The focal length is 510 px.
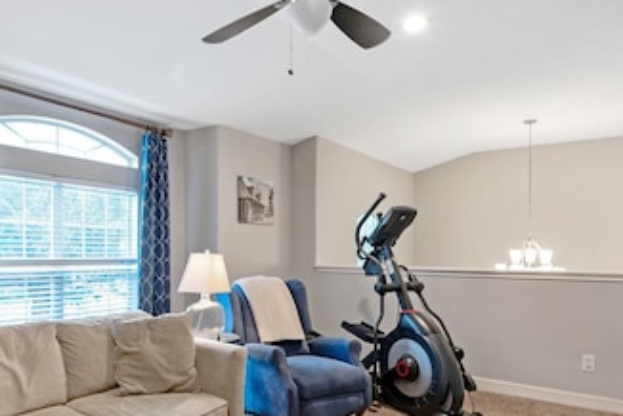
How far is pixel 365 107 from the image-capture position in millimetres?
4963

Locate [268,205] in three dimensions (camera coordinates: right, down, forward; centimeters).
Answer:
(-49, -1, 528)

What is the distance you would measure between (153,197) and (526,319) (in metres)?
3.32

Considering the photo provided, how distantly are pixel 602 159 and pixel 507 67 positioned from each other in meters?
3.15

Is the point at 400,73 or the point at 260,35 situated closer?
the point at 260,35

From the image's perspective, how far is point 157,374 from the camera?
104 inches

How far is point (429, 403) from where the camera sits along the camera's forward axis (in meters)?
3.62

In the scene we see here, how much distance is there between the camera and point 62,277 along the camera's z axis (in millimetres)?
3661

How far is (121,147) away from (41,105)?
76 cm

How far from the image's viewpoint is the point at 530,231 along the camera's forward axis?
23.0 ft

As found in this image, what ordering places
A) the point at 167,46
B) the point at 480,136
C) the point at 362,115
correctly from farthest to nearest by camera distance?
the point at 480,136, the point at 362,115, the point at 167,46

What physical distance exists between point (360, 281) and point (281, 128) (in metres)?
1.70

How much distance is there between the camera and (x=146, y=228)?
4196 millimetres

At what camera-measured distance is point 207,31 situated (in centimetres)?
319

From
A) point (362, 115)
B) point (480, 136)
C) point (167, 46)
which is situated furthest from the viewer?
point (480, 136)

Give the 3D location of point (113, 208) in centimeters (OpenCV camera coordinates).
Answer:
(-171, 1, 414)

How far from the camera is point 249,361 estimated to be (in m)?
3.24

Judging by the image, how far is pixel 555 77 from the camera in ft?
14.8

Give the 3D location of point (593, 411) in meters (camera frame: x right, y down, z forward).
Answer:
(2.10, 1.58, 4.17)

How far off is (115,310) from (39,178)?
4.18 ft

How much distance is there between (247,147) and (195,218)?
89cm

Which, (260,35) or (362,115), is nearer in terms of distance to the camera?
(260,35)
